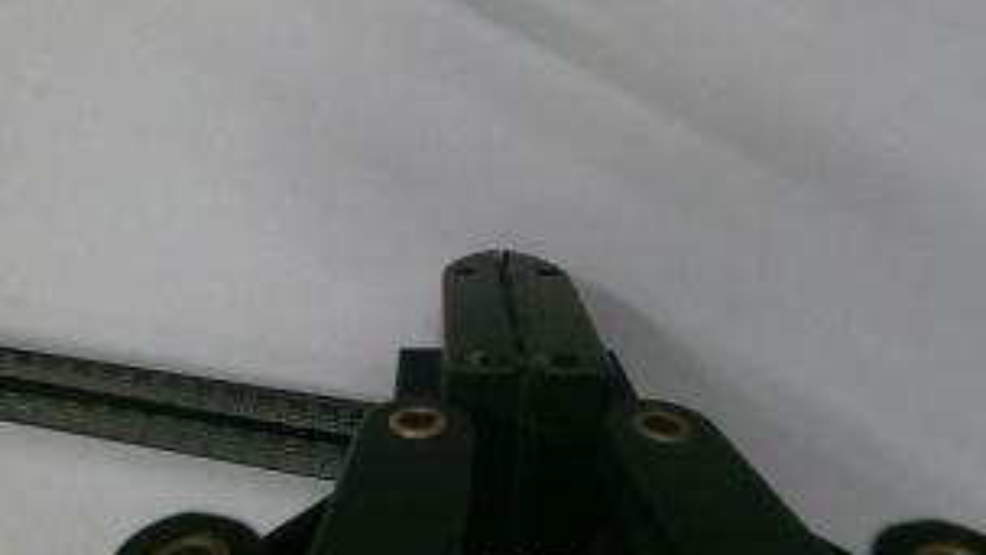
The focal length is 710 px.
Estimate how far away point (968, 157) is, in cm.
11.9
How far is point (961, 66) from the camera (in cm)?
12.5
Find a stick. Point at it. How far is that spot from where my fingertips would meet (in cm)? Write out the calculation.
Where the fingertips would meet: pixel (483, 297), depth ≈ 11.2 cm
Stick: pixel (34, 384), depth ≈ 11.2 cm
Ahead = object depth − fingertip depth = 11.2 − 11.2 = 0.0 cm
Right of the fingertips ≈ -7.2 cm
Down from the fingertips ≈ 1.4 cm
Distance = √(ahead² + right² + down²) = √(0.0² + (-7.2)² + 1.4²) = 7.3 cm
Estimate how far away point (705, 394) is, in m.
0.108
